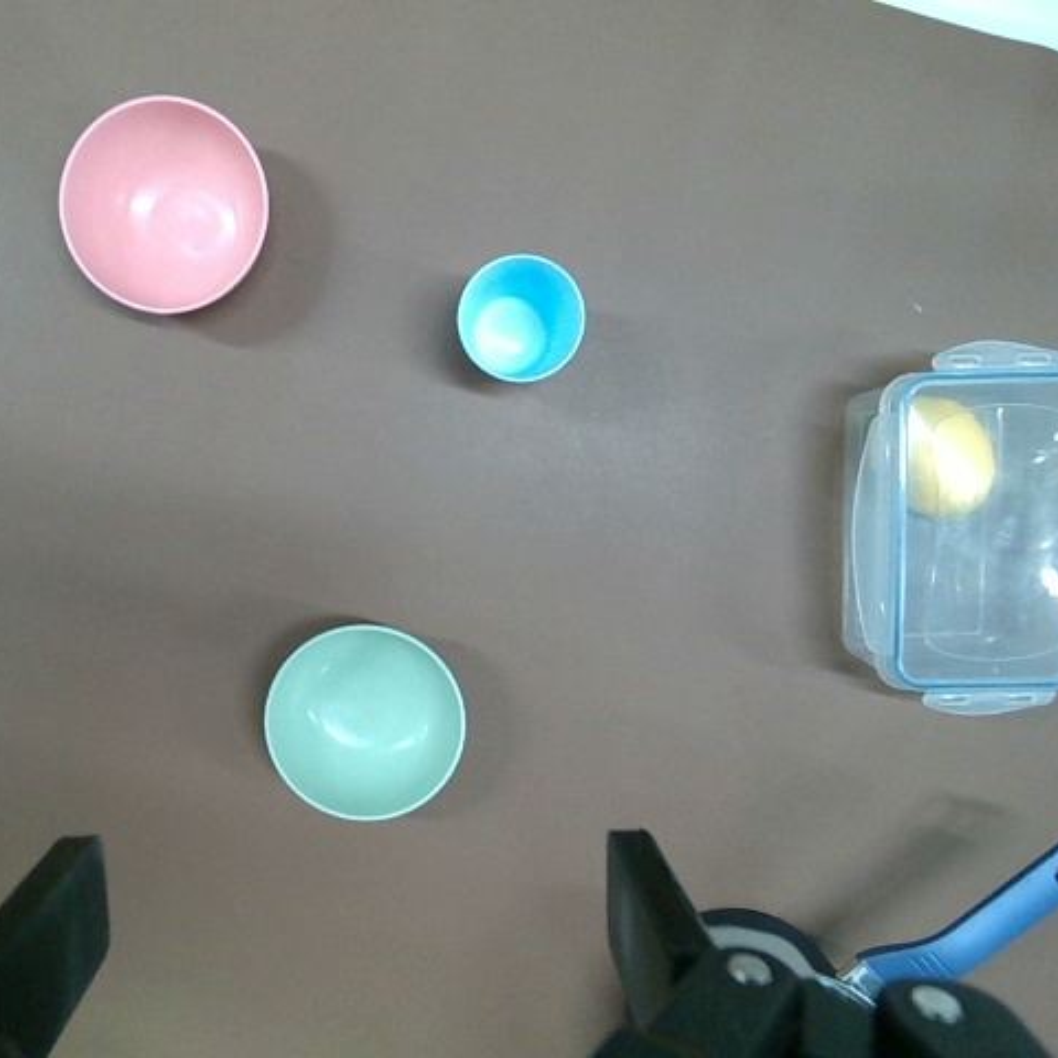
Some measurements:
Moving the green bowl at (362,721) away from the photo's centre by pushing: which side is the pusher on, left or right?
right
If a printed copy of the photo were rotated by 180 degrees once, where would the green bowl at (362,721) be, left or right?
right
